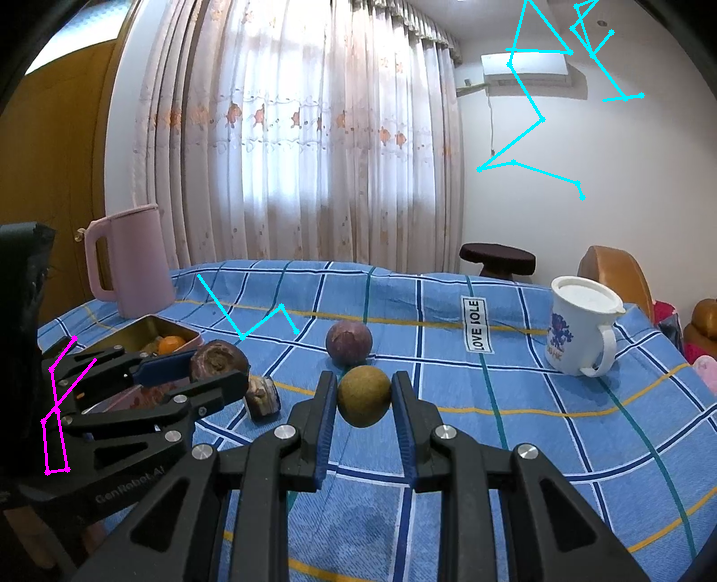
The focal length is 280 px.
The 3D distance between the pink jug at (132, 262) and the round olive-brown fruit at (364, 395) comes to 52.7 cm.
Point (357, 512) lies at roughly 13.9 cm from the camera.
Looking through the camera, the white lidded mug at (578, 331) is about 23.0 cm away.
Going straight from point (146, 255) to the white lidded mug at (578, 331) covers 68.2 cm.
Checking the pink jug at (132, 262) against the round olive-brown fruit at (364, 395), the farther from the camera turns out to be the pink jug.
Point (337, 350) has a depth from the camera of 28.3 cm.
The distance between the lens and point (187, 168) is 85.3 cm.
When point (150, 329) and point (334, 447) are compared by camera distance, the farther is point (150, 329).
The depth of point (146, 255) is 40.2 cm.
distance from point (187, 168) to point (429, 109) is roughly 177.4 cm
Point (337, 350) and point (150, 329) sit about 28.7 cm from each other.
